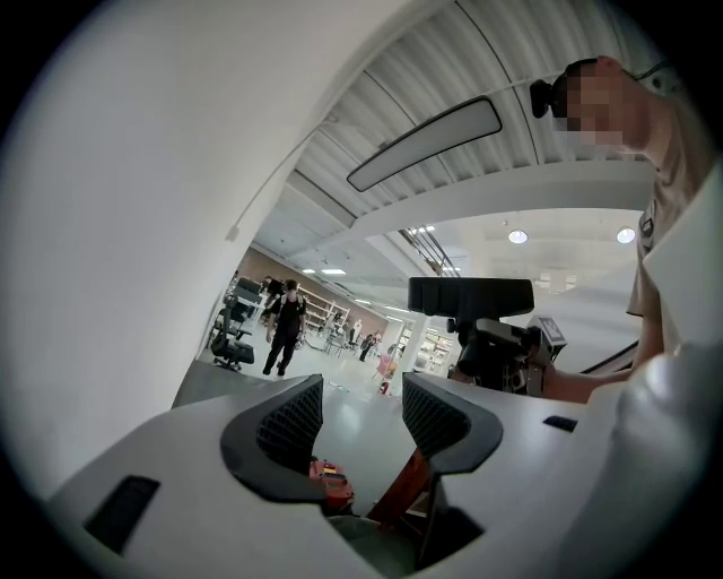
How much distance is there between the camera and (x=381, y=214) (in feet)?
6.670

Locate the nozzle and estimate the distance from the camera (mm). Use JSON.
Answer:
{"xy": [469, 296], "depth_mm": 270}

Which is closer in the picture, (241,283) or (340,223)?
(340,223)

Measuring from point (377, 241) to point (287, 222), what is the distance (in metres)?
2.271

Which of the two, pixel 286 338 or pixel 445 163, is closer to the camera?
pixel 445 163

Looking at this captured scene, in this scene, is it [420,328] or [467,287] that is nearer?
[467,287]

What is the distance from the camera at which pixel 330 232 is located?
10.551 ft

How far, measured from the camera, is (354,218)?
2.482m

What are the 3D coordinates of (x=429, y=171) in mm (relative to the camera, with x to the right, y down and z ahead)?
(607, -1057, 1259)

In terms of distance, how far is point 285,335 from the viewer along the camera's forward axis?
7.803ft

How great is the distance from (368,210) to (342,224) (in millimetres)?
457

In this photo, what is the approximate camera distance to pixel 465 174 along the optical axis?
1.120 m

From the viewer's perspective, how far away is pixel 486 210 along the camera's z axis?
1.092m

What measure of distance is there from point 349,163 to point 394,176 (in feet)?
1.621

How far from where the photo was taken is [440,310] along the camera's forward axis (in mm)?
295

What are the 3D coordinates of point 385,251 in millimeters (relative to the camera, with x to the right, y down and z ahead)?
(410, -653, 2766)

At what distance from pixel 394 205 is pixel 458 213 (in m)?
0.792

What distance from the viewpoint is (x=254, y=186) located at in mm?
781
